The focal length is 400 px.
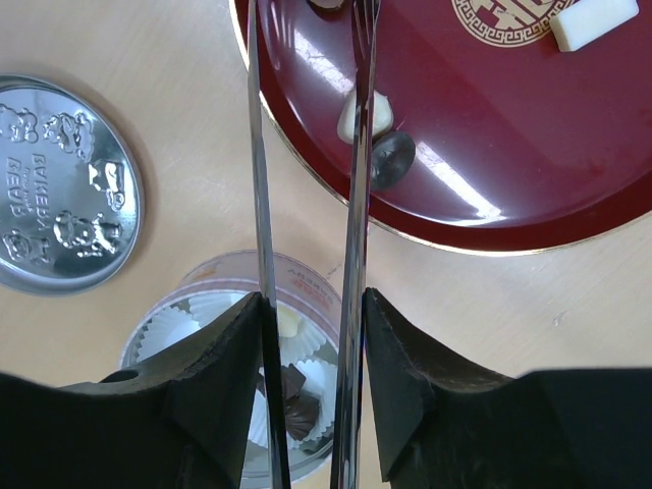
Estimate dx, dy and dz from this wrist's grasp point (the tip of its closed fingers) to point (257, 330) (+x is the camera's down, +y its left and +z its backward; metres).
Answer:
(0.006, 0.016, 0.027)

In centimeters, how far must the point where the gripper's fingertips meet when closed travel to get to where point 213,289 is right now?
8.5

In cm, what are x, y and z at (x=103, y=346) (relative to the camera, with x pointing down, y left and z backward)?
(7.2, 16.4, -29.0)

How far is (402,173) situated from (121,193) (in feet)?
0.58

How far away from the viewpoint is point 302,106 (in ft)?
0.77

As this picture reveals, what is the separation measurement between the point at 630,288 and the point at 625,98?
0.406 feet

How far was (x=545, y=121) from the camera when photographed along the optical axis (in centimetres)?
23.6

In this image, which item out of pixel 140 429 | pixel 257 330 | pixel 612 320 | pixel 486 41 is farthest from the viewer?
pixel 612 320

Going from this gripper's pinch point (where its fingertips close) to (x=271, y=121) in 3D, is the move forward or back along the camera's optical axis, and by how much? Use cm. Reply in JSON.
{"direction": "forward", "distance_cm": 6.9}

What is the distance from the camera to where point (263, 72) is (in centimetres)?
21.9

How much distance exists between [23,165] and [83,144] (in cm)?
4.3

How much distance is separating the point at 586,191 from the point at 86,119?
309mm

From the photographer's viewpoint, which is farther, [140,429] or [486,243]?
[486,243]

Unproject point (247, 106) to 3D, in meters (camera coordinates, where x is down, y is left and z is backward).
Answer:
(-0.084, 0.048, -0.240)

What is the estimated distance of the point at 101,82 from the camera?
23.7 centimetres

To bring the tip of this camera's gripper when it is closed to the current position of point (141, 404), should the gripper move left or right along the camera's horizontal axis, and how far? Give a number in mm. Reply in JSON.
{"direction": "left", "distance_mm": 17}

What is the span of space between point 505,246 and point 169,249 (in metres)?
0.21

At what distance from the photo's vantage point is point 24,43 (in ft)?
0.76

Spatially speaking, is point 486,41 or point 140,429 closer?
point 140,429

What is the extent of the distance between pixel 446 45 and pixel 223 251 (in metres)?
0.18

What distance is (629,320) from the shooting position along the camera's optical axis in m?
0.27

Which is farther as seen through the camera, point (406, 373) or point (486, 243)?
point (486, 243)

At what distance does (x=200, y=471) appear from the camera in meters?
0.07

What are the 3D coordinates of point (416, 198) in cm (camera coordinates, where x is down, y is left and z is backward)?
(-3.1, -5.5, -24.9)

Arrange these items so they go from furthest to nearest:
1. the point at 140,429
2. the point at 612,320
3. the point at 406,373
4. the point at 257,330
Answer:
1. the point at 612,320
2. the point at 257,330
3. the point at 406,373
4. the point at 140,429

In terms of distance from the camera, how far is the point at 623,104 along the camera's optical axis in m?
0.23

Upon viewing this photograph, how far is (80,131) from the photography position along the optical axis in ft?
0.80
